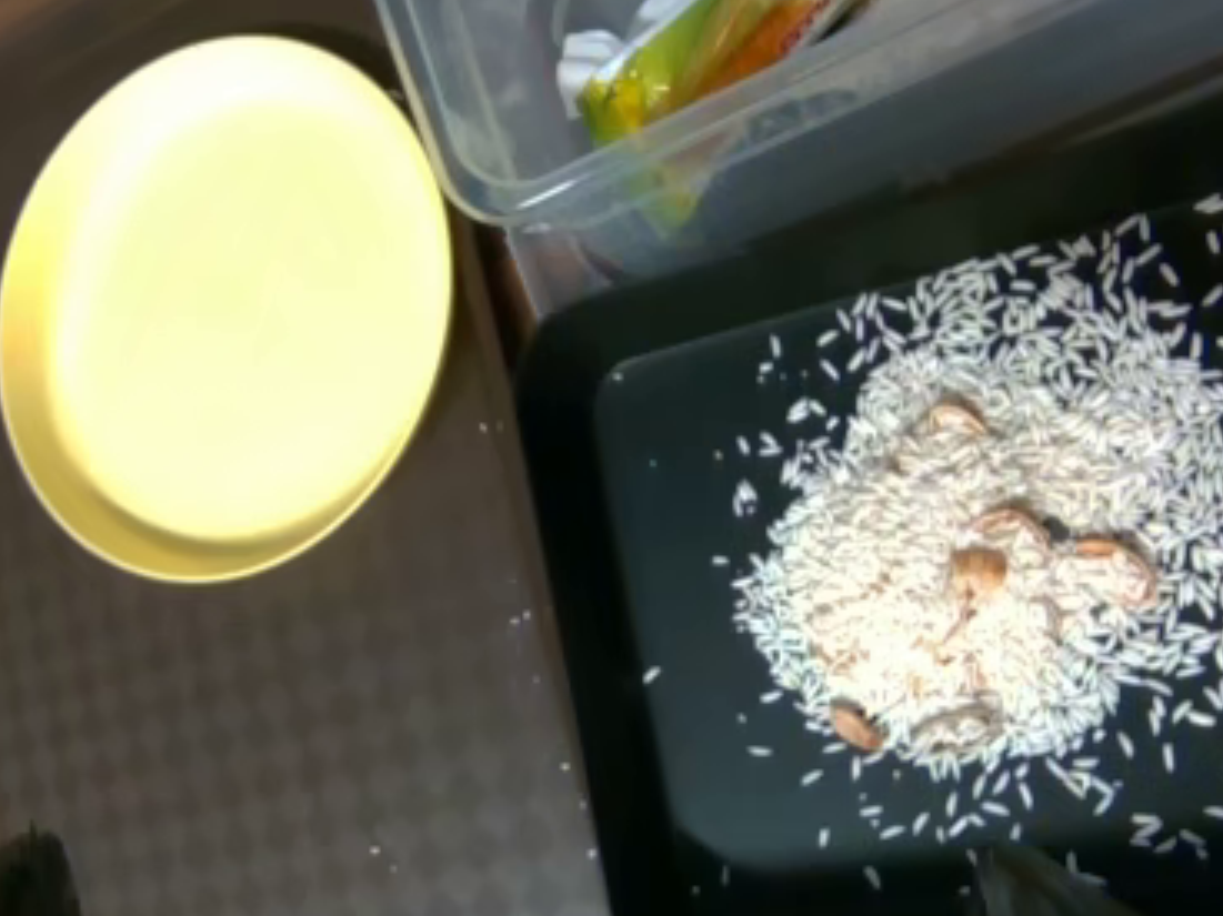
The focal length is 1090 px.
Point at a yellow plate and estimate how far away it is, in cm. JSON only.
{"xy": [224, 301], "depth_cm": 38.0}
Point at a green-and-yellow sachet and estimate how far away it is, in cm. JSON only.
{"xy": [734, 21], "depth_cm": 28.1}
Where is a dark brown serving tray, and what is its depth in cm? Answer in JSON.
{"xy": [251, 811], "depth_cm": 36.8}
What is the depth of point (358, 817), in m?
0.353
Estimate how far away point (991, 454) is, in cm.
28.5
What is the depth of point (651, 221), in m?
0.285
